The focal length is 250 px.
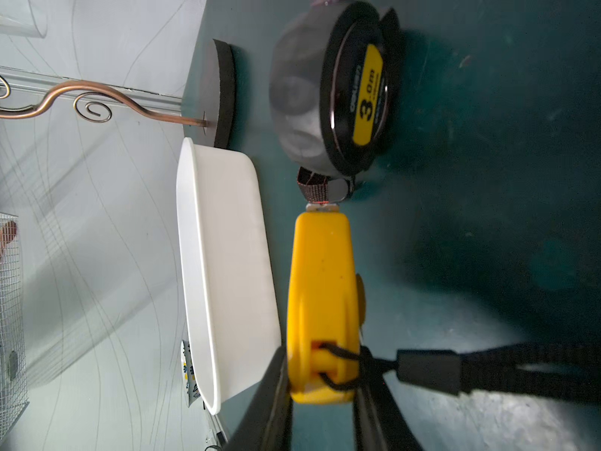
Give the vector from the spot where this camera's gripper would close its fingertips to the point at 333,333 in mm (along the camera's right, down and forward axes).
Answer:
(4, -20, -23)

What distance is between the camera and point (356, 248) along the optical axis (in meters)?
0.152

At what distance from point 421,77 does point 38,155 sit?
814mm

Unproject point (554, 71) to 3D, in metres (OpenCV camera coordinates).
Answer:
(0.078, -0.044, 0.072)

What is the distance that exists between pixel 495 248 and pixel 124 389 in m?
0.849

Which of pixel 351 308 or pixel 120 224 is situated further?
pixel 120 224

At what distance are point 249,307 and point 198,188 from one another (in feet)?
0.347

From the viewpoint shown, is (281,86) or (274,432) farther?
(281,86)

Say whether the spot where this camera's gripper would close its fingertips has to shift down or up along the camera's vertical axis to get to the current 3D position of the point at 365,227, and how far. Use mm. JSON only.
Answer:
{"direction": "up", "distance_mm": 48}

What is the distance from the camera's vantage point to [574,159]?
70 mm

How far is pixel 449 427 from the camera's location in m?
0.107

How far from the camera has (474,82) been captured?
0.092 meters

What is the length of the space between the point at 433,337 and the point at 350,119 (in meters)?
0.096

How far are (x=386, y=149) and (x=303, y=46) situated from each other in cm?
6.4

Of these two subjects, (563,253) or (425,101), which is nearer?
(563,253)

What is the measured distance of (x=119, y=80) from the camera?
63.3 centimetres

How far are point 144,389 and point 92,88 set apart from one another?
680 millimetres

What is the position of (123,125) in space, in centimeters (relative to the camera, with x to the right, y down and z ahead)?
(-45.6, -24.1, 67.6)

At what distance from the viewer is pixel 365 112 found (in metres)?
0.099

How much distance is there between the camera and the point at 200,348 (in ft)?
1.081

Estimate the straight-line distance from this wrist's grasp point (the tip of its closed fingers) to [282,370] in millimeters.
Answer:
20

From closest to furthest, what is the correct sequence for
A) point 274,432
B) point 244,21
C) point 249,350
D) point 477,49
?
point 274,432 → point 477,49 → point 249,350 → point 244,21

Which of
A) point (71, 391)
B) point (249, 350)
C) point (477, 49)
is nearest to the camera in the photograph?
point (477, 49)

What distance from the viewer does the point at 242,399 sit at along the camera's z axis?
37.0cm

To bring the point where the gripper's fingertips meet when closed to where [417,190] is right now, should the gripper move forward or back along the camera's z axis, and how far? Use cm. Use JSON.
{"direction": "forward", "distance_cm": 1.9}

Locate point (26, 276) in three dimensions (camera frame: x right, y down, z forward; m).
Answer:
(-0.590, 0.101, 0.583)

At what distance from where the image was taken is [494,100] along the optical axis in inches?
3.40
